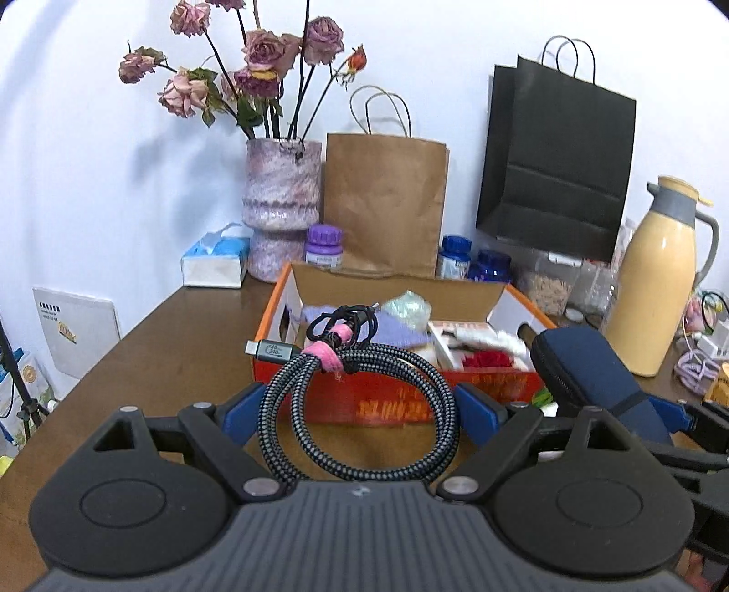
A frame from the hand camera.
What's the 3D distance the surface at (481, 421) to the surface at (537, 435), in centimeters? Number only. 3.4
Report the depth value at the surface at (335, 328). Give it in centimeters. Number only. 17.5
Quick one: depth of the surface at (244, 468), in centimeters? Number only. 6.4
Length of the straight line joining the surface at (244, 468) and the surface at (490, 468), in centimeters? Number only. 5.4
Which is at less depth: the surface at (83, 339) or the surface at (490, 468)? surface at (490, 468)
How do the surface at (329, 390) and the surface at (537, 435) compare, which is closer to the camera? surface at (537, 435)
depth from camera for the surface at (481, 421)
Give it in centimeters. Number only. 11.3
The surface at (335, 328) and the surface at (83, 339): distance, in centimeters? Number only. 102.6
